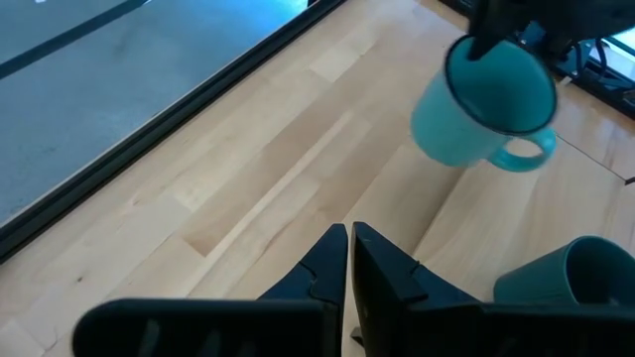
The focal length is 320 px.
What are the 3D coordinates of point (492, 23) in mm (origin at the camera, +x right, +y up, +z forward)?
(154, 142, 284)

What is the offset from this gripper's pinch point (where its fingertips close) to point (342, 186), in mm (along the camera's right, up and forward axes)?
(19, 13, 317)

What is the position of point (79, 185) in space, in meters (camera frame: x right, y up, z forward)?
(-0.269, -0.004, 0.355)

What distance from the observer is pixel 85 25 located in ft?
4.996

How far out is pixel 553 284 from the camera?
0.271 meters

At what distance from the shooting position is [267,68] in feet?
1.617

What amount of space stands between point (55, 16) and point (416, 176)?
6.327 ft

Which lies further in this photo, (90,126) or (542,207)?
(90,126)

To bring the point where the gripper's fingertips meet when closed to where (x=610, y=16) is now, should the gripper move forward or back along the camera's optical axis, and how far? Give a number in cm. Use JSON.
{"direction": "forward", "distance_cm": 10.4}

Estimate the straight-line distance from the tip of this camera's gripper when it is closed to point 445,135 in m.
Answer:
0.237

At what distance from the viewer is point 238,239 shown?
1.225 ft

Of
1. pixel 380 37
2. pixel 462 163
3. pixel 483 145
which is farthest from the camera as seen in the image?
pixel 380 37

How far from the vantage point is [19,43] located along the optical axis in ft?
4.651

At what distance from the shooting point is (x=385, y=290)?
0.066 metres

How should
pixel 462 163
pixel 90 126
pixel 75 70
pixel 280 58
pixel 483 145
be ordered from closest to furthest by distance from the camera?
pixel 483 145 → pixel 462 163 → pixel 280 58 → pixel 90 126 → pixel 75 70

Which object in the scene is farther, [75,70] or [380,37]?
[75,70]

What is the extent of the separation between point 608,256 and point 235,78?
0.473 meters

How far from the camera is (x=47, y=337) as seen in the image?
30.1cm

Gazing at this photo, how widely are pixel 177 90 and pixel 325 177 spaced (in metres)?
1.275

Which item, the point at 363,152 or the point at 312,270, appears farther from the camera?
the point at 363,152

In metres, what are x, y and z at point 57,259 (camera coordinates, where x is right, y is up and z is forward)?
(-0.275, -0.081, 0.331)

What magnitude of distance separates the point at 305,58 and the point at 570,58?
1.672 ft

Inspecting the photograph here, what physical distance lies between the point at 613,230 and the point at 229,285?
49.5 centimetres

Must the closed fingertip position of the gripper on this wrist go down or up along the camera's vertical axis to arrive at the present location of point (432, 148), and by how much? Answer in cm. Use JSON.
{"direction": "up", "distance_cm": 5.4}

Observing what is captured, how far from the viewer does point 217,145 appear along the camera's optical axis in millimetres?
421

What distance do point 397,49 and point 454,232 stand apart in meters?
0.350

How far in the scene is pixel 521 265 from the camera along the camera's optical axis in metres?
0.374
